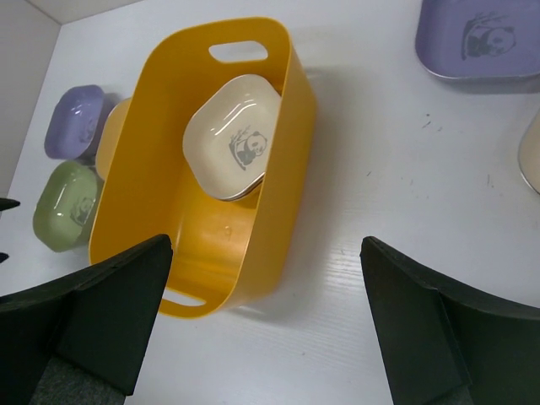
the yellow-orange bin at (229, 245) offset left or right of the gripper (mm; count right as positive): -56
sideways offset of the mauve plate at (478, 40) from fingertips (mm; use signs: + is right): +222
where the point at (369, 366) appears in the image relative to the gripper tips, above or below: below
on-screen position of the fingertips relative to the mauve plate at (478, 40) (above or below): below
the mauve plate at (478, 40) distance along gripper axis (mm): 282
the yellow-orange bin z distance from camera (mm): 426
